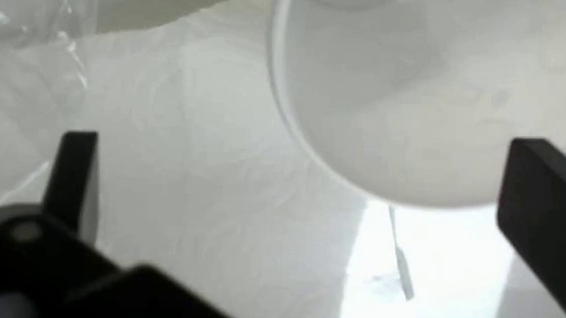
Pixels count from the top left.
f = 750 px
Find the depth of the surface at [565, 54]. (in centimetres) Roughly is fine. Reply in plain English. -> I'd estimate 20 centimetres.
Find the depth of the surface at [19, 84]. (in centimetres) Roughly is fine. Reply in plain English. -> I'd estimate 27 centimetres.
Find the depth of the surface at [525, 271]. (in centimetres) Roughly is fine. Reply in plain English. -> I'd estimate 35 centimetres.
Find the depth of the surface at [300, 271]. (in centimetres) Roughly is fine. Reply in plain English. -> I'd estimate 33 centimetres.
